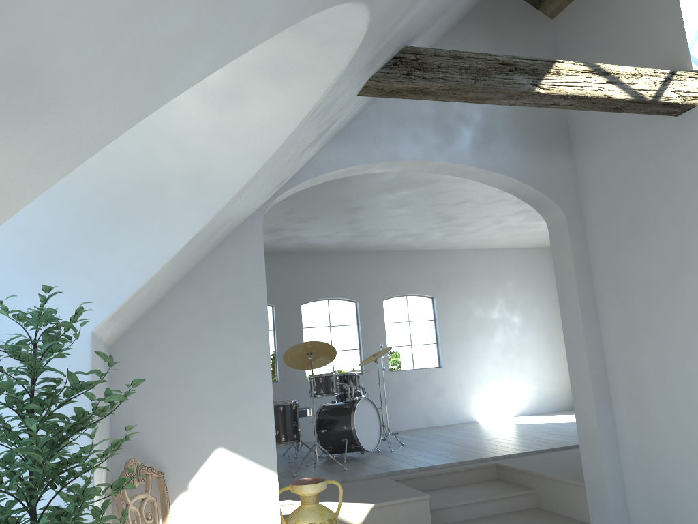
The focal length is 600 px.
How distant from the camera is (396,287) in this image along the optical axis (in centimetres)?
1012

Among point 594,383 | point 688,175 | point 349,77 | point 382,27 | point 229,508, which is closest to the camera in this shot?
point 382,27

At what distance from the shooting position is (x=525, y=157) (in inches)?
200

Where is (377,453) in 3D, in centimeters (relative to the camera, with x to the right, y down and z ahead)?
(35, 234, 739)

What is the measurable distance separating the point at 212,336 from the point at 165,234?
136 cm

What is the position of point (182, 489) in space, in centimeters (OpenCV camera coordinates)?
(-105, 143, 379)

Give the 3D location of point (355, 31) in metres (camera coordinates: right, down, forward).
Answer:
(0.02, -0.81, 2.13)

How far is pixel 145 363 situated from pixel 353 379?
4.00 meters

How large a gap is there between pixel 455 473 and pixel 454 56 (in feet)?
13.9

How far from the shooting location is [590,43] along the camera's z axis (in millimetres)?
5000

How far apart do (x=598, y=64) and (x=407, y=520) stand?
3696 mm

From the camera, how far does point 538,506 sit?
219 inches

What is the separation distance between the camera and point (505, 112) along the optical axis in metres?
5.10

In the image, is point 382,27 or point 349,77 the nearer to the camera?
point 382,27

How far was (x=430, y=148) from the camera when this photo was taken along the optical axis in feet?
15.8

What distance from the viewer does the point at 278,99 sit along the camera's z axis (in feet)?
8.33

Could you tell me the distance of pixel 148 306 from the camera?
12.0 ft

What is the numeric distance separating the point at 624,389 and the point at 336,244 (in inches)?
209

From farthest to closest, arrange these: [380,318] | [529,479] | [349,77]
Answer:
[380,318] > [529,479] > [349,77]

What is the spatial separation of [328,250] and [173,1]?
8.88 meters

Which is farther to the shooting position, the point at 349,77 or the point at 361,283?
the point at 361,283

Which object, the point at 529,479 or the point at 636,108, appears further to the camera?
the point at 529,479

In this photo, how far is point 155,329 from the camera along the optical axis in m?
3.92
